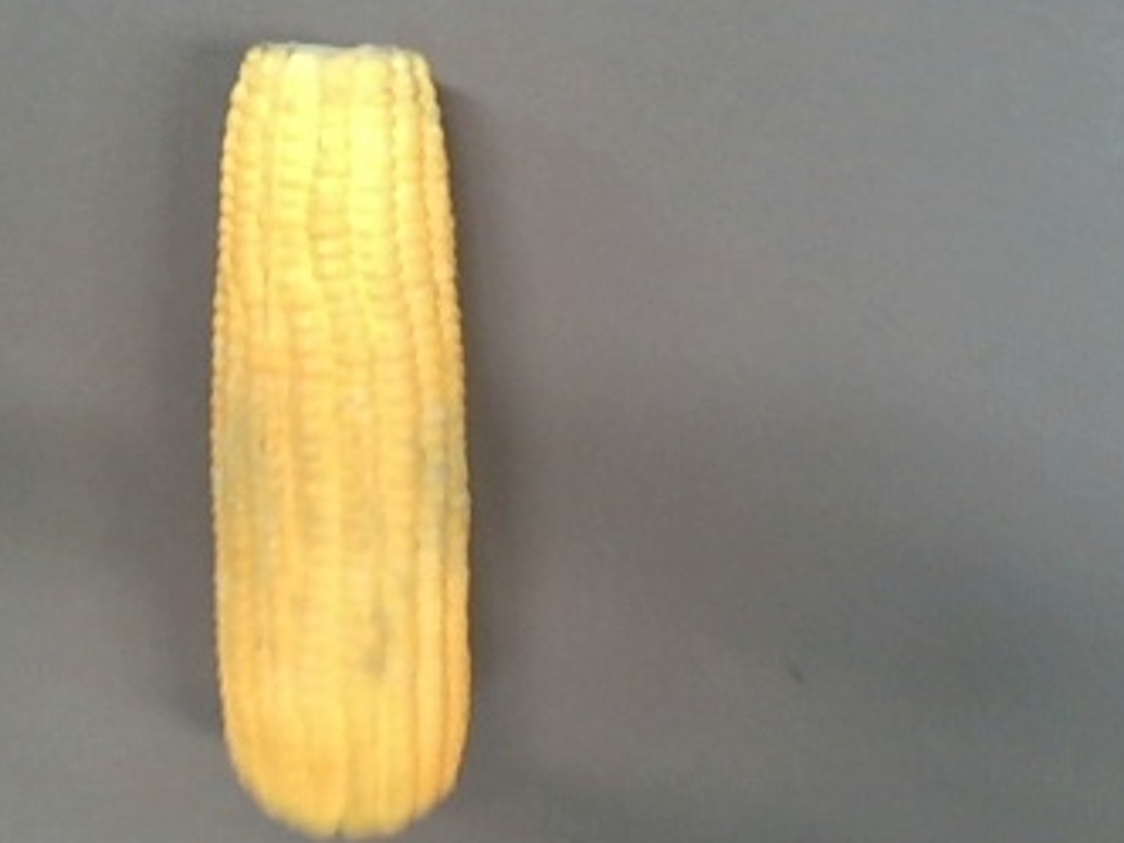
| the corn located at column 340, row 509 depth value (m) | 0.24 |
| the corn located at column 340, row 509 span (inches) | 6 |
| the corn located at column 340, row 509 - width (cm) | 5 |
